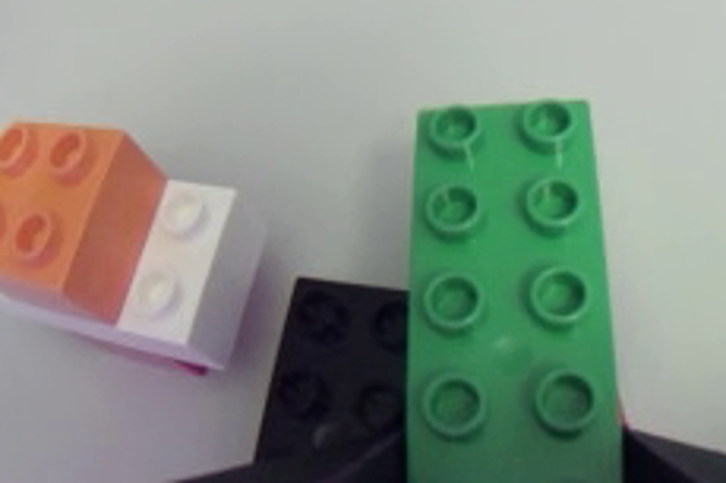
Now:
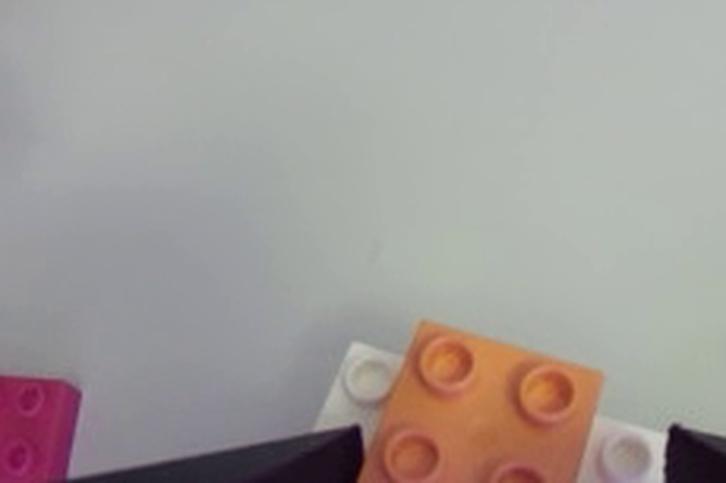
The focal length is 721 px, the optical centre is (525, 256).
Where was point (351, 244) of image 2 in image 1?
[93, 98]
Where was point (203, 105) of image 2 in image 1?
[3, 17]
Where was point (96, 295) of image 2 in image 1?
out of view
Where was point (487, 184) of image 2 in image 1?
[202, 19]
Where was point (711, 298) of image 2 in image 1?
[392, 76]
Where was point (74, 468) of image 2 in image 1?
out of view
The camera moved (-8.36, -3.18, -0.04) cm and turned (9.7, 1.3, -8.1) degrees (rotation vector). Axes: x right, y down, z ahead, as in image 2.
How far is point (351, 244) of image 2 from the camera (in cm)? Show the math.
Match in image 1: (93, 98)
Lens distortion: too large to triangulate
Estimated depth ≈ 19.3 cm
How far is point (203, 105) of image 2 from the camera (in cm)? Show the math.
Match in image 1: (3, 17)
Lens distortion: too large to triangulate
Estimated depth ≈ 22.1 cm
